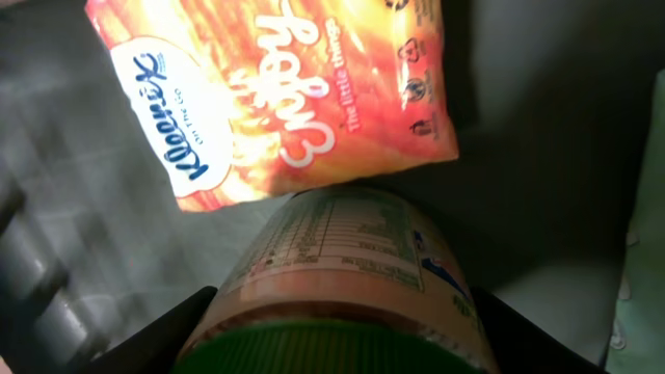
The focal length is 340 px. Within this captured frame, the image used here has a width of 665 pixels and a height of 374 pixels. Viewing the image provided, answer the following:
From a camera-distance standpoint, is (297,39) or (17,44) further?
(17,44)

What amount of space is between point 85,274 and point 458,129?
6.01 inches

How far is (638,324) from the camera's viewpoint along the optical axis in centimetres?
9.8

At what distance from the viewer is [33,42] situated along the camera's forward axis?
101mm

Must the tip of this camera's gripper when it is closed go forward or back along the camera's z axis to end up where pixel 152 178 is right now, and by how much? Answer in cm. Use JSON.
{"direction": "forward", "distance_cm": 2.1}

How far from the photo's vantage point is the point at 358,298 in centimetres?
5.6

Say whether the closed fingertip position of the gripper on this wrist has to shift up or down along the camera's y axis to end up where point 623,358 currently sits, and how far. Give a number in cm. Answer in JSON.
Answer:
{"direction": "down", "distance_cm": 2.1}

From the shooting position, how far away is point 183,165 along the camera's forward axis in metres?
0.08

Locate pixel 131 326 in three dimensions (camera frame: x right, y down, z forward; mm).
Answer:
(-88, 61, 145)

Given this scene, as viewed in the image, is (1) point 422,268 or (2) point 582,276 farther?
(2) point 582,276

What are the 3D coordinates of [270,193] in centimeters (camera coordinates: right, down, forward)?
(-1.6, 0.2, 8.4)

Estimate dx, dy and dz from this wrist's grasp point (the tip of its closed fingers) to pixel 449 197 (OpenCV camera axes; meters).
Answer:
(0.036, -0.030, 0.008)

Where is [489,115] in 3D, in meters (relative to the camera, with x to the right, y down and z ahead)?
(0.043, -0.020, 0.093)

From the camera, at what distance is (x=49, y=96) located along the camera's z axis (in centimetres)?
10.9

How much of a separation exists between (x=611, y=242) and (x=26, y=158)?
196 mm

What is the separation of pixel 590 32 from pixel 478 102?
3.0cm

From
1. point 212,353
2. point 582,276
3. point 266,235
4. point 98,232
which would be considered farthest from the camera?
point 98,232

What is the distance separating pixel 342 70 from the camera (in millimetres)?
72

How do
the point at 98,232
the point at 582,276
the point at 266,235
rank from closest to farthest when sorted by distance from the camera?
the point at 266,235, the point at 582,276, the point at 98,232

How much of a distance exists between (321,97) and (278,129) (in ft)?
0.04

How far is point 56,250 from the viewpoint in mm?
134

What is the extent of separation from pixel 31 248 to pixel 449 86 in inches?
6.57

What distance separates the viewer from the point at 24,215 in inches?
5.06

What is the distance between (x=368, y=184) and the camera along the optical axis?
106 mm

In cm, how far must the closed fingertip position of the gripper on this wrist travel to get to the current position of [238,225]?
4.5

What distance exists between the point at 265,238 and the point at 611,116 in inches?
3.79

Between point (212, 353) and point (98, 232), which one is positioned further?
point (98, 232)
